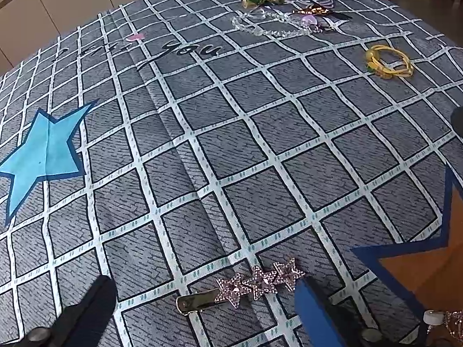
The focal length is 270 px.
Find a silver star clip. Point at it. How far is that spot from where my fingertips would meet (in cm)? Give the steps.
Where the fingertips would meet: pixel (204, 277), depth ~ 13.1 cm
Silver star clip: pixel (232, 287), depth ~ 13.1 cm
Ahead = object depth - fingertip depth = 13.1 - 13.1 = 0.0 cm
Right of the fingertips ~ 1.4 cm
Down from the fingertips ~ 0.6 cm
Total distance = sqrt(ahead**2 + right**2 + down**2) = sqrt(0.0**2 + 1.4**2 + 0.6**2) = 1.5 cm
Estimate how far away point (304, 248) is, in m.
0.14
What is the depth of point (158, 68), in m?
0.23
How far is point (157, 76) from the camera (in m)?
0.23
